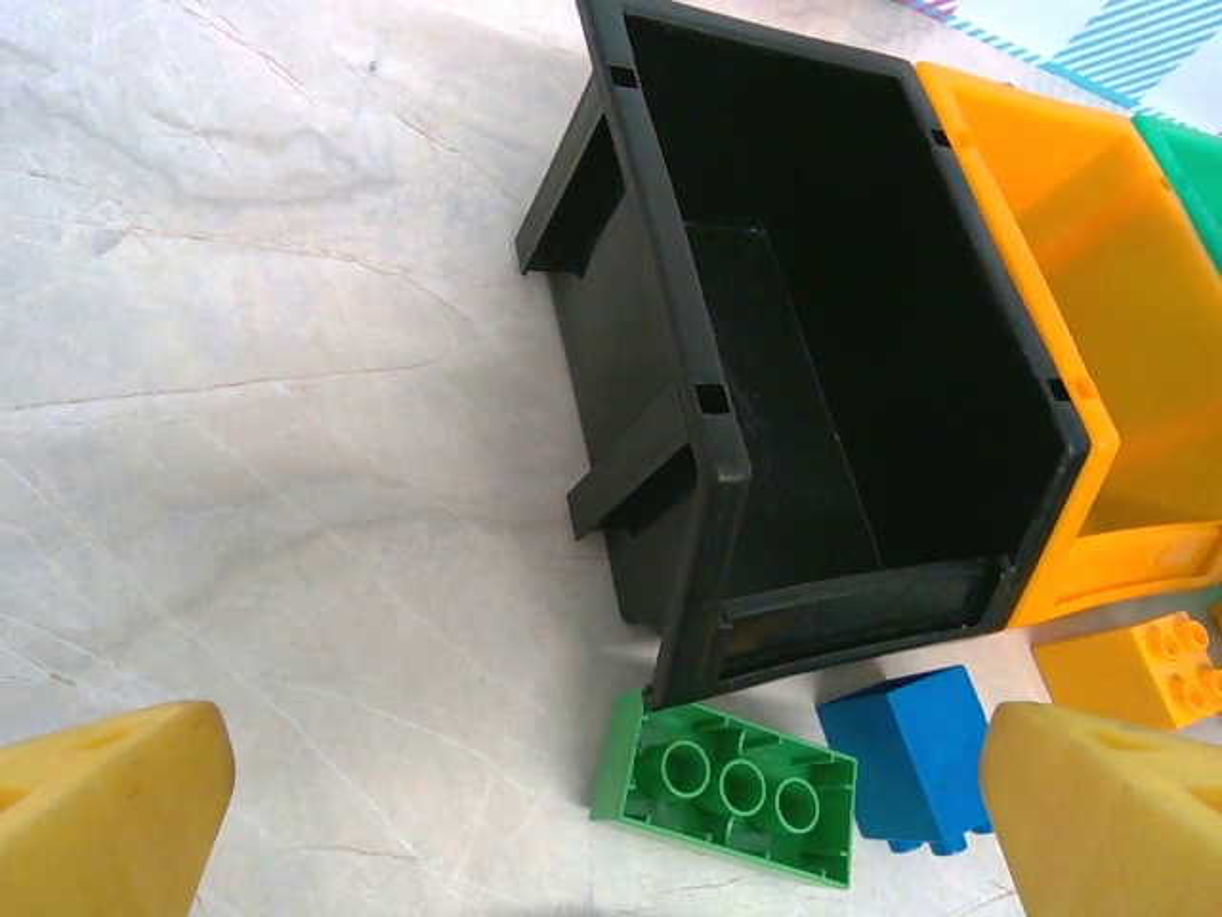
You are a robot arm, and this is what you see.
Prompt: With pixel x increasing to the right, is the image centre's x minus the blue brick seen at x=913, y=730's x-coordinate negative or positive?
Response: negative

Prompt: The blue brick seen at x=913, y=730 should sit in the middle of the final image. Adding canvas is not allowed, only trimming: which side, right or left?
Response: left

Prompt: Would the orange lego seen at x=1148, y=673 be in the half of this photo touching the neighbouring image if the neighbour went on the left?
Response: no

